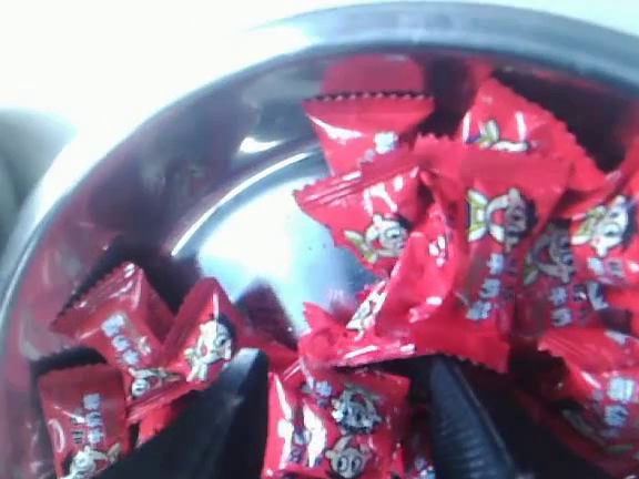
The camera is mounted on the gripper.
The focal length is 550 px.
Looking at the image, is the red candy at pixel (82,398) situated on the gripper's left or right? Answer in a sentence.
In the photo, the red candy at pixel (82,398) is found to the left of the gripper.
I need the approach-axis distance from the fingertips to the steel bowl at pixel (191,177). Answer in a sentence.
Only counting the approach direction, the steel bowl at pixel (191,177) is forward of the fingertip plane by 3.8 centimetres.
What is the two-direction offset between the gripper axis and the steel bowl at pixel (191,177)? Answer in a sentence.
To center the steel bowl at pixel (191,177) on the tool axis, the gripper moves 4.1 centimetres left and 3.8 centimetres up.
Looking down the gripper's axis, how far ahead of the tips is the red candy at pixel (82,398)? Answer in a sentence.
Projected onto the approach axis, the distance from the fingertips to the red candy at pixel (82,398) comes to 3.3 centimetres.
